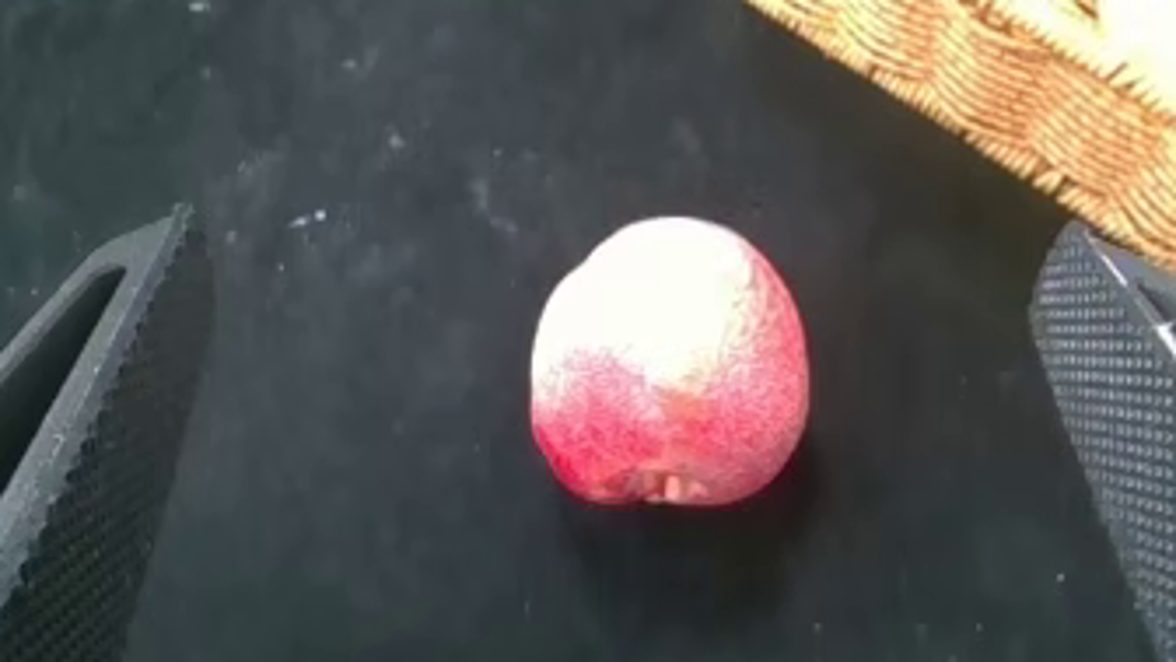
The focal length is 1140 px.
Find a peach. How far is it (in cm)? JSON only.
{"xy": [666, 352], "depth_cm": 25.5}
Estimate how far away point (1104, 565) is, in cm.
28.2
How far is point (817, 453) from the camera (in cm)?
30.4
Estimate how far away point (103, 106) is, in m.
0.39
